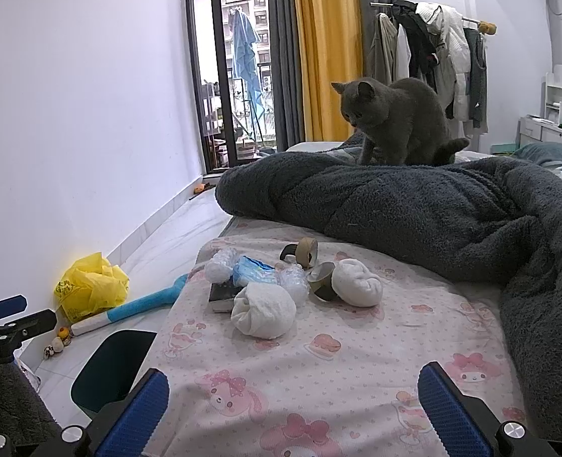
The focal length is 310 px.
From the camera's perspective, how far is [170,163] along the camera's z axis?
2092 millimetres

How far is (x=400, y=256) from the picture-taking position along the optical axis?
1.530 ft

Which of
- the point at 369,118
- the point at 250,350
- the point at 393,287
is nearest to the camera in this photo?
the point at 250,350

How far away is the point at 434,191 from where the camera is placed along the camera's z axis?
45.6 cm

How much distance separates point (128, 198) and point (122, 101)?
1.869 ft

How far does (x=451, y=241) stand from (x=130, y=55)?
1934 millimetres

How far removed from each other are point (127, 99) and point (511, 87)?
8.979 ft

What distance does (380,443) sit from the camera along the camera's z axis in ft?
0.66

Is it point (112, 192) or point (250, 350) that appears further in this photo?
point (112, 192)

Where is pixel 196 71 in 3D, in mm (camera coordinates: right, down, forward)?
(-719, -1368, 2345)

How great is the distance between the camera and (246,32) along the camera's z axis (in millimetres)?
2855

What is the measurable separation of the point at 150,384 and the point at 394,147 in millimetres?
670

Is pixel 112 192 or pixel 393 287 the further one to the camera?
pixel 112 192

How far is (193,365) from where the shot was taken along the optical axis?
0.984ft

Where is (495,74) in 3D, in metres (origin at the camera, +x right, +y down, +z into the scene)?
(1.623, -1.297, 1.764)

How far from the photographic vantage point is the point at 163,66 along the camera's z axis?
6.203 ft

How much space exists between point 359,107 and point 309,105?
158.9cm

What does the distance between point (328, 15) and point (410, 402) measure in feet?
7.43

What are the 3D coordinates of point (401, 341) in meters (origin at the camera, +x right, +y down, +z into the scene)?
(0.131, 0.119, 0.300)

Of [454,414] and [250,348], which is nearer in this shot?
[454,414]

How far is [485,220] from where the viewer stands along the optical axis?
0.42 meters

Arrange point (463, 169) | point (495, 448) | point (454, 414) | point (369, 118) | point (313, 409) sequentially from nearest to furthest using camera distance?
point (495, 448) → point (454, 414) → point (313, 409) → point (463, 169) → point (369, 118)

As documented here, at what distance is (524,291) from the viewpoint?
0.30m
